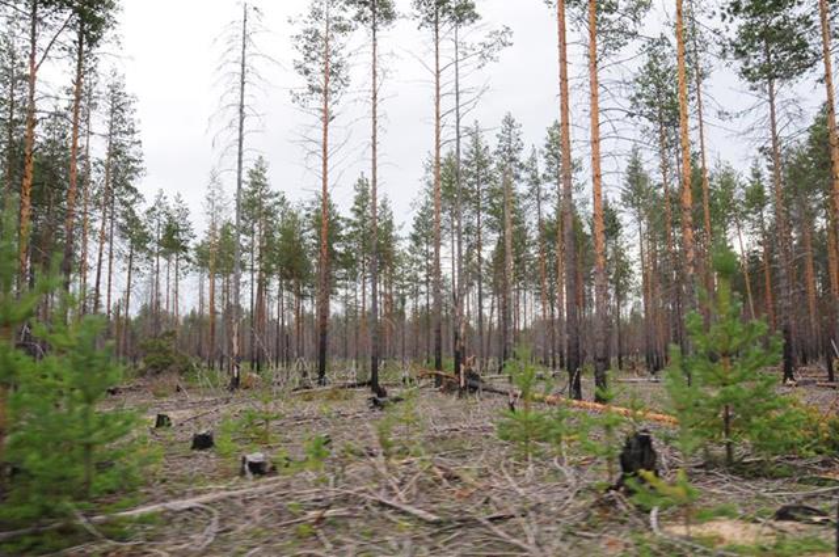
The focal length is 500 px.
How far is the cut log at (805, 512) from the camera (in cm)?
354.5
